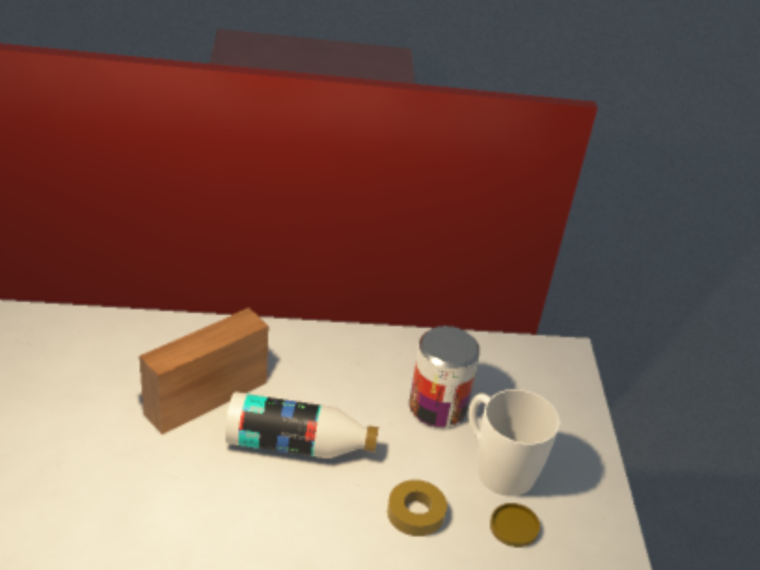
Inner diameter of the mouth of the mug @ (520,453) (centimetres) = 8 centimeters
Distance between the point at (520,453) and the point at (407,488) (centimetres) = 14 centimeters
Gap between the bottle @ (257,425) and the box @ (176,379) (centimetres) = 3 centimeters
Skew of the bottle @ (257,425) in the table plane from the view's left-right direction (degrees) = 7°
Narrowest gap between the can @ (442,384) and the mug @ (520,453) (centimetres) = 2 centimeters
